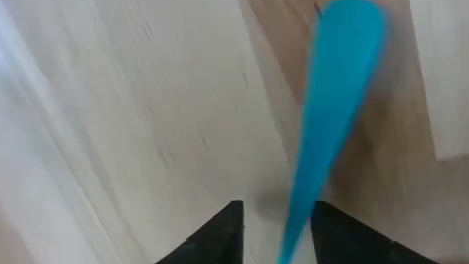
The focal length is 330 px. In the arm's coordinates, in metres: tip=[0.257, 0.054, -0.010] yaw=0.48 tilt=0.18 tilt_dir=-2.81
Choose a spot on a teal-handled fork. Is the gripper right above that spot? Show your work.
Teal-handled fork: pixel (325, 127)
Spot straight below the gripper: (282, 212)
Gap right in the image ≈ 0.013 m
Gap up in the image ≈ 0.031 m
Image right, in the arm's axes = (cos(yaw), sin(yaw)) = (cos(0.48), sin(0.48)) = (0.887, 0.462)
Image up, in the arm's axes = (-sin(yaw), cos(yaw)) = (-0.462, 0.887)
Move = gap right × image right + gap up × image up = 0.013 × (0.887, 0.462) + 0.031 × (-0.462, 0.887) = (-0.003, 0.034) m
New position = tip + move = (0.257, 0.054) + (-0.003, 0.034) = (0.254, 0.088) m
Length of the move = √((-0.003)² + 0.034²) = 0.034 m
Lined up (within 0.02 m)? 0.034 ≥ 0.02, so no
